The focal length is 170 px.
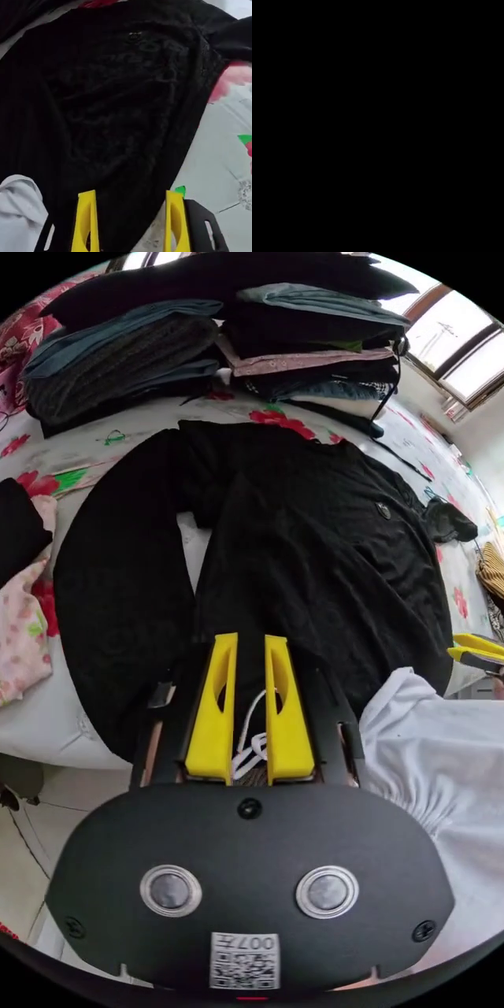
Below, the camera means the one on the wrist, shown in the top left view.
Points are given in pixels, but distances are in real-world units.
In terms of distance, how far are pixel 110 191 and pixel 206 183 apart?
0.368 ft

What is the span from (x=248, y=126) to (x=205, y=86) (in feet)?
0.247

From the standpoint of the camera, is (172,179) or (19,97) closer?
(172,179)

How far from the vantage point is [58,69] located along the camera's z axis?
0.335 meters

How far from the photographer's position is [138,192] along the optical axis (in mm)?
180

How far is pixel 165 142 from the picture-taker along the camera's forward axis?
20.2 centimetres

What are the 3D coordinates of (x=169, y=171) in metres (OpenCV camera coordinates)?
(0.049, 0.049, 0.184)

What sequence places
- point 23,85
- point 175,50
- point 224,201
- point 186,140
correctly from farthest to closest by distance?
point 23,85 > point 175,50 > point 186,140 > point 224,201

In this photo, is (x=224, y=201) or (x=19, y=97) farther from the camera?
(x=19, y=97)

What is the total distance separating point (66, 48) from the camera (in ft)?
1.190

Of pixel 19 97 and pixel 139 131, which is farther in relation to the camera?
pixel 19 97

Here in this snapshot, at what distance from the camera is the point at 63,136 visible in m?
0.249

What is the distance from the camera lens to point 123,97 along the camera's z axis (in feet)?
0.818

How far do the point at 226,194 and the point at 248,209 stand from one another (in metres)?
0.031

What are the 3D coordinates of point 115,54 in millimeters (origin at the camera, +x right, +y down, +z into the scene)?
(-16, -128, 304)

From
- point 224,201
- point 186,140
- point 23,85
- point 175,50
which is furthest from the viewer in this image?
point 23,85

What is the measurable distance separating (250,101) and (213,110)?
0.187 feet

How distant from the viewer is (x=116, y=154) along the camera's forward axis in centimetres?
21.2

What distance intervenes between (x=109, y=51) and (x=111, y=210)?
0.270 m

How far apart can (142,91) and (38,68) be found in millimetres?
262

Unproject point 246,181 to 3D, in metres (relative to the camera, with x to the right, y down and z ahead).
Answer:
(0.136, 0.050, 0.159)

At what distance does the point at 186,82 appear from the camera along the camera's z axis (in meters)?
0.236

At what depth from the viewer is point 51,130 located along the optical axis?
0.860 ft
